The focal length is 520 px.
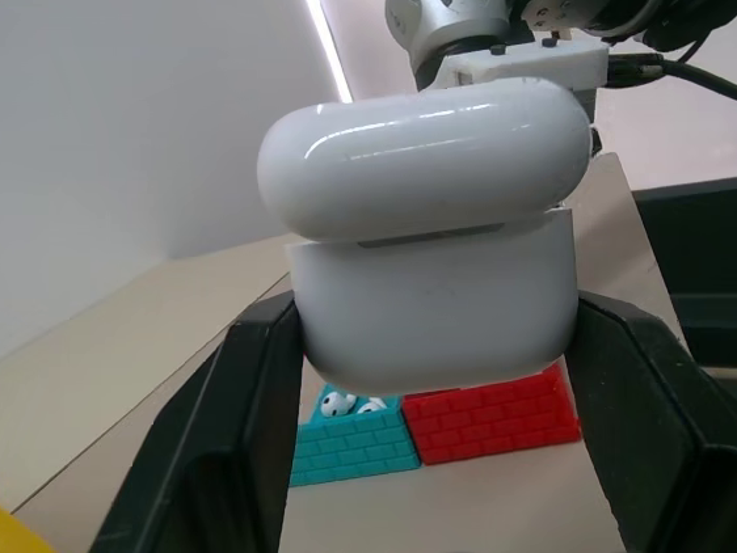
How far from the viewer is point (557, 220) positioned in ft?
0.270

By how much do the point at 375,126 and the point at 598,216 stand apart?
1.404 feet

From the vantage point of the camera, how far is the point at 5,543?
207mm

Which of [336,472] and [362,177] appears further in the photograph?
[336,472]

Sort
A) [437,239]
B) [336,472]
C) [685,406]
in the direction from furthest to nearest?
[336,472] → [437,239] → [685,406]

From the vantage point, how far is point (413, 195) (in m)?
0.074

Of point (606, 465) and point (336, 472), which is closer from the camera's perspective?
point (606, 465)

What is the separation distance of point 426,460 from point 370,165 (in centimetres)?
18.6

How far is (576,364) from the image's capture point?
0.092m

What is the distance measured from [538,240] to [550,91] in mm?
23

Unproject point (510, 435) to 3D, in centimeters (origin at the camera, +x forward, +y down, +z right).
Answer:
(21.7, 6.8, 6.1)

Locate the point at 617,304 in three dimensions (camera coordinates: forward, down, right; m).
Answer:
(0.084, 0.005, 0.041)

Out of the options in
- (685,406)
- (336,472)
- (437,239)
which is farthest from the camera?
(336,472)

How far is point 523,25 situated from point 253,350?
237 millimetres

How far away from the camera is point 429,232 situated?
8.3cm

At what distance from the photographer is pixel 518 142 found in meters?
0.072

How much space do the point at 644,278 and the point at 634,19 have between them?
6.12 inches

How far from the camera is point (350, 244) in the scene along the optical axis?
85 millimetres

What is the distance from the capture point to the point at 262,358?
0.236 ft

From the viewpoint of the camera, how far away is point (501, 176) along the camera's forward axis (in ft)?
0.240

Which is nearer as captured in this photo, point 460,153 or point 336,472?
point 460,153

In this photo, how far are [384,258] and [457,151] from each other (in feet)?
0.071

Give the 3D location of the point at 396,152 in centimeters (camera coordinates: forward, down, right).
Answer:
(7.3, -1.7, 0.4)
